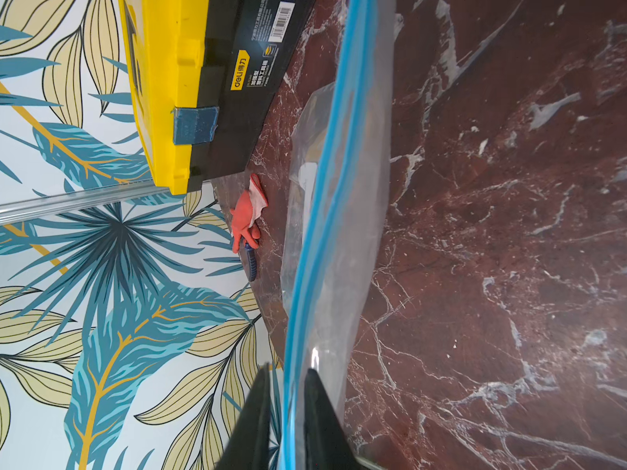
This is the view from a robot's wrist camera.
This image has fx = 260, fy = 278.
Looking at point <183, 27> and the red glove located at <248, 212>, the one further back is the red glove located at <248, 212>.
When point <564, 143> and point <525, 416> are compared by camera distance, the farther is point <525, 416>.
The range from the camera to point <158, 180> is 42.8 cm.
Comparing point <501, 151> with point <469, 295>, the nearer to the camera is point <501, 151>.
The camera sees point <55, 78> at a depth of 39.9 cm.
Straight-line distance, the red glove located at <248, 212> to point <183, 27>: 34.1 cm.
